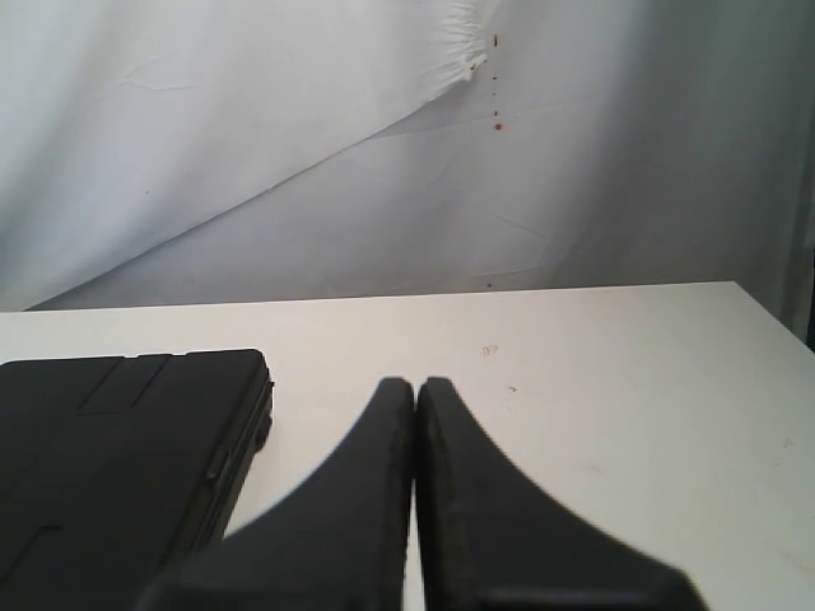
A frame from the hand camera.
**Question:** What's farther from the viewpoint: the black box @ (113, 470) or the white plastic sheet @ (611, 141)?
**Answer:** the white plastic sheet

